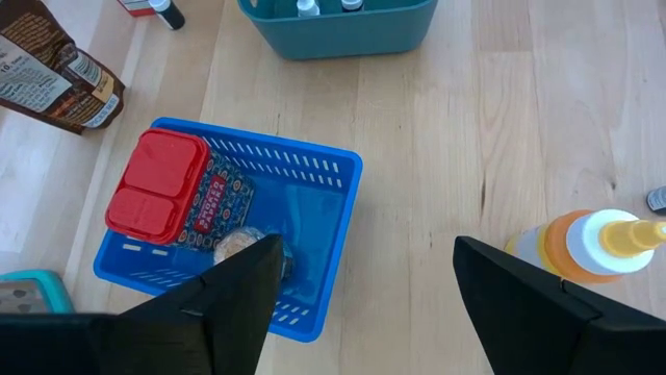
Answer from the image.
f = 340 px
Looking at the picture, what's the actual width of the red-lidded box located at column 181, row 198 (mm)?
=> Approximately 87 millimetres
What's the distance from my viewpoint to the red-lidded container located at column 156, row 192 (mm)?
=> Approximately 190 millimetres
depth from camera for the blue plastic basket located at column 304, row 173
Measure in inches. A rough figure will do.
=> Approximately 10 inches
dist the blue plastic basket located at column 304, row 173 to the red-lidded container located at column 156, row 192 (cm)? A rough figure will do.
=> Approximately 10 centimetres
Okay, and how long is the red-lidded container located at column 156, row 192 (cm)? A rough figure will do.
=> Approximately 6 centimetres
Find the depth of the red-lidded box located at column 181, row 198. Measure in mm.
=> Approximately 190 millimetres
